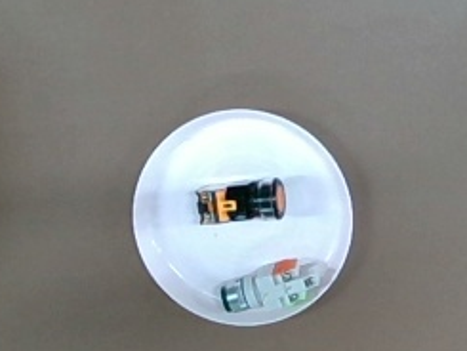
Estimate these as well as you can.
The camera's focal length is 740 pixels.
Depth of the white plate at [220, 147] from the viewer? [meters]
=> 0.620 meters
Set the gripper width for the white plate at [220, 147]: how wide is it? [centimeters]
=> 18.2 centimeters
